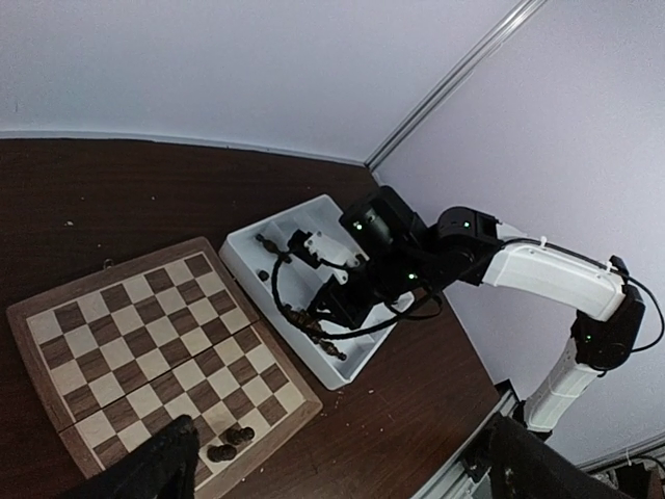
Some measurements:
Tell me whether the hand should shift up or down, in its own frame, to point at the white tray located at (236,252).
Down
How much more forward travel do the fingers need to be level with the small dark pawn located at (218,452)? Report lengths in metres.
0.125 metres
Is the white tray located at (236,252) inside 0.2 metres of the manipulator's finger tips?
No
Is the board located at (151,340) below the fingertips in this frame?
No
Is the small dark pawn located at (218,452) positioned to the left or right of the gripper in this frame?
Left
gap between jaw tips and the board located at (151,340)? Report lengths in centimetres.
33.4 centimetres
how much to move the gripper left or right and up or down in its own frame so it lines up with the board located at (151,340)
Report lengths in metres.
Left by 0.217 metres, then down by 0.138 metres
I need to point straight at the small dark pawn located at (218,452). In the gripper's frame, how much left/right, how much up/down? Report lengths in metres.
Left by 0.122 metres, then down by 0.205 metres
